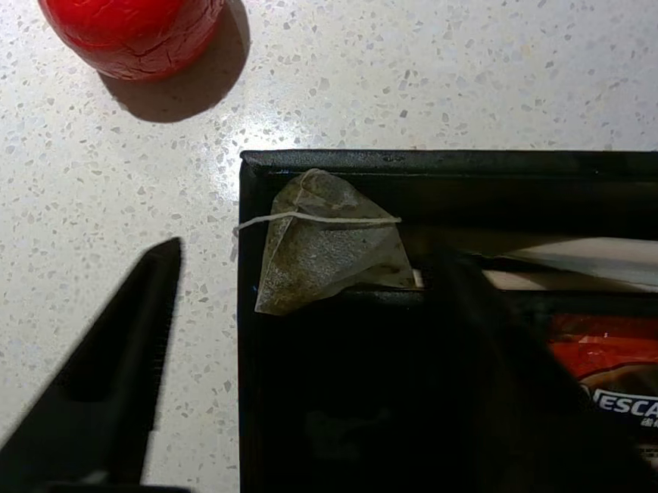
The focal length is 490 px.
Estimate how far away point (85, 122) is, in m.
0.233
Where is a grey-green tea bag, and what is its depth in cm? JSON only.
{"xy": [328, 249], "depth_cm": 12.7}
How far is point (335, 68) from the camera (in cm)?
22.0
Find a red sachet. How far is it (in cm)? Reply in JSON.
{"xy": [643, 394], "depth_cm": 15.4}
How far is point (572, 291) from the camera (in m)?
0.150
